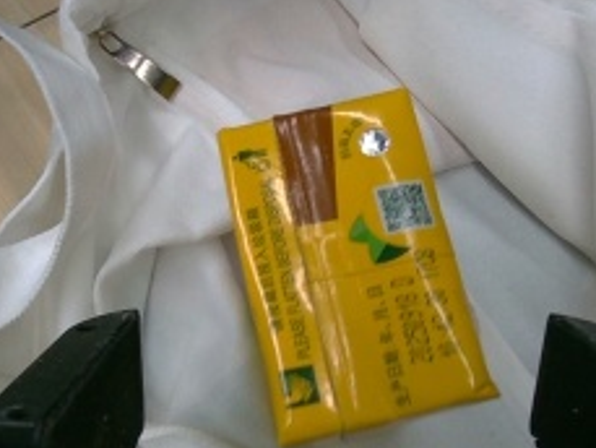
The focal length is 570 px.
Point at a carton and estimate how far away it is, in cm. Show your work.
Position in the image: (352, 264)
Endpoints: (316, 109), (388, 421)
Span in pixels = √((388 - 316)² + (421 - 109)²) = 320 px
Physical span ≈ 6.1 cm
Depth = focal length × physical span / span in pixels = 570 × 6.1 / 320 = 10.9 cm
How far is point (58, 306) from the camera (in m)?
0.171
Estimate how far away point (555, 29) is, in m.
0.202
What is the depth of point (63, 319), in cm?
17.3
